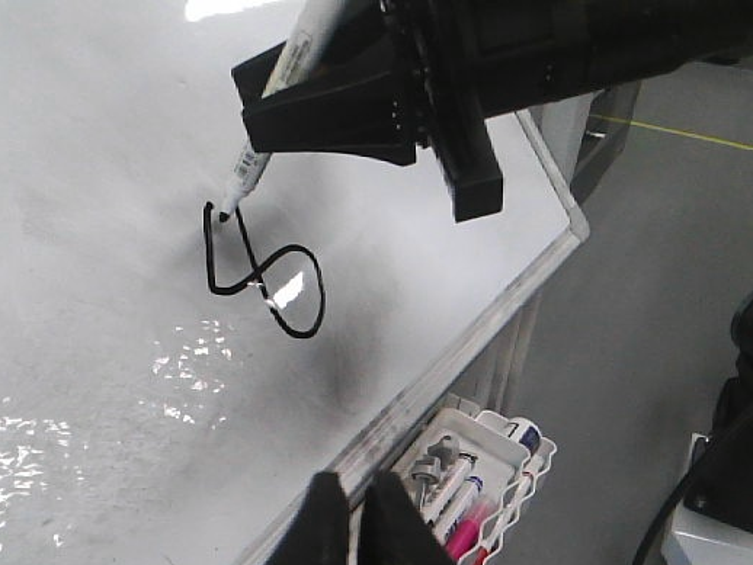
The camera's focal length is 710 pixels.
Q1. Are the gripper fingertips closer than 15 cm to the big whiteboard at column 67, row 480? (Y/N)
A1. N

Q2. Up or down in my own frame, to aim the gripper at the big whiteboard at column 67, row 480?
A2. down

